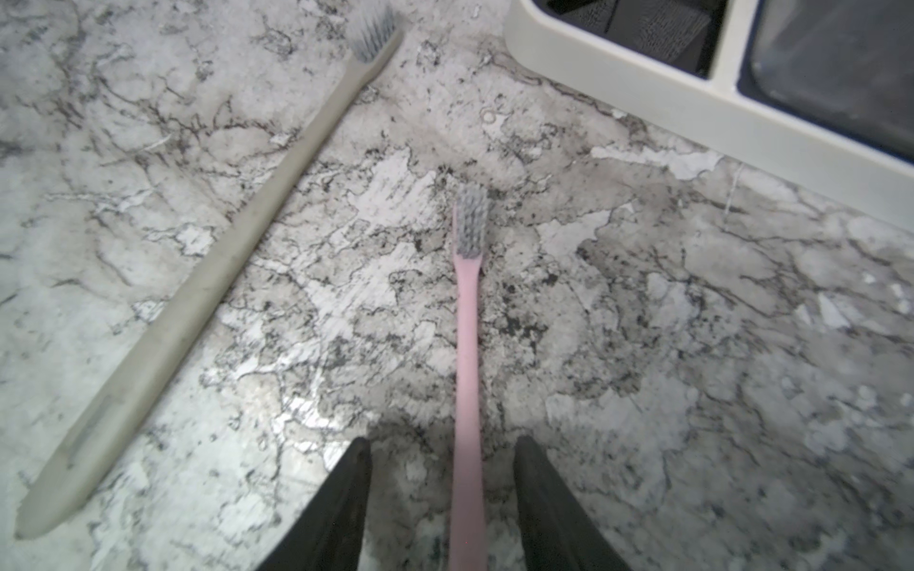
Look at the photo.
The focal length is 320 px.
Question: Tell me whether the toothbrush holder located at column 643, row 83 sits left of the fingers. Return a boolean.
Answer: False

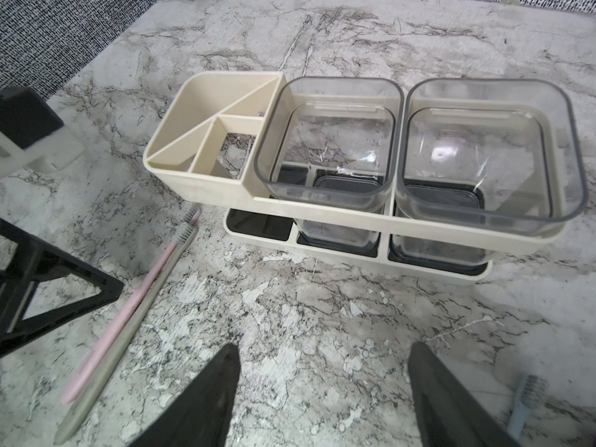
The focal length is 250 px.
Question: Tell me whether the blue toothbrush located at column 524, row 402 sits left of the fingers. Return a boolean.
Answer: False

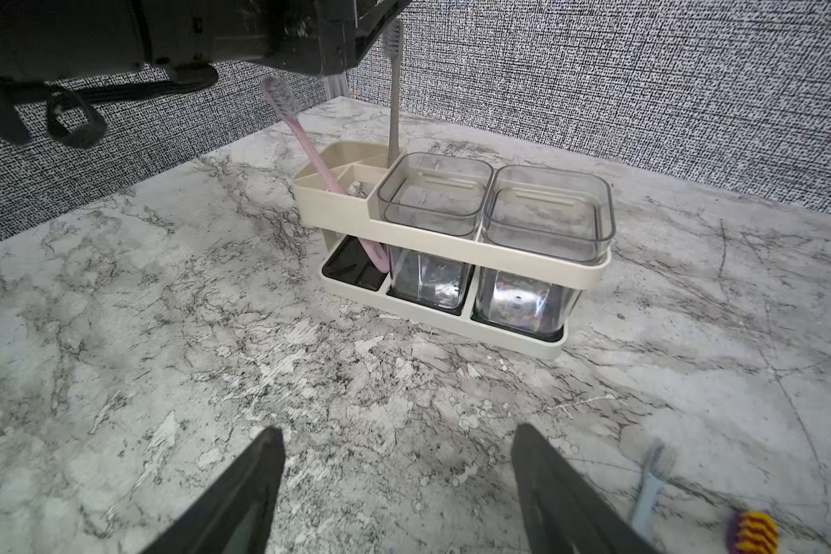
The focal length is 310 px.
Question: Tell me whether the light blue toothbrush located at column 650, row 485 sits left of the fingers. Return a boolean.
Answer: False

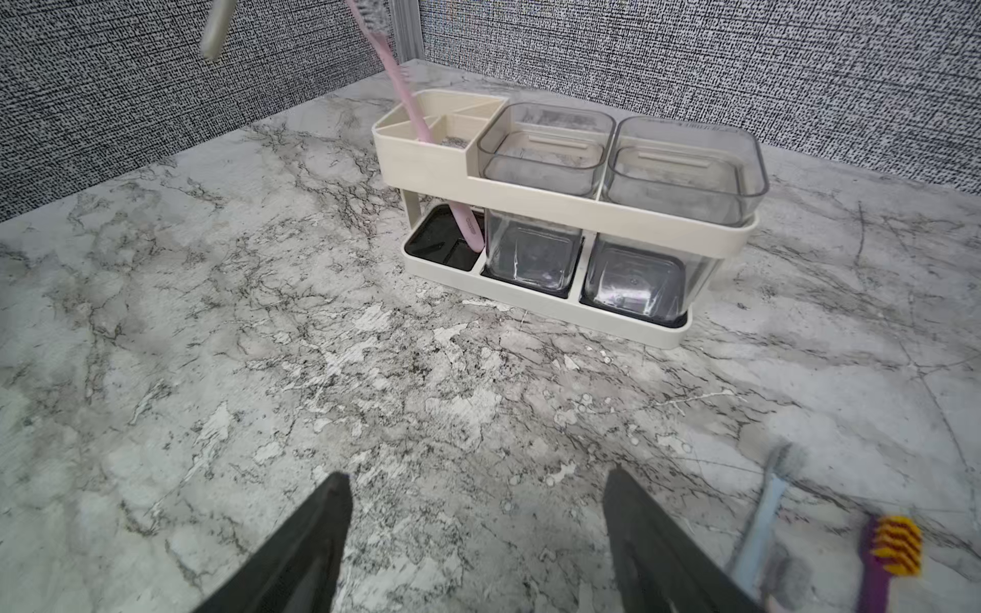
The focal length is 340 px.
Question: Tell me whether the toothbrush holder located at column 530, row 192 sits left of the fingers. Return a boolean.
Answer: False

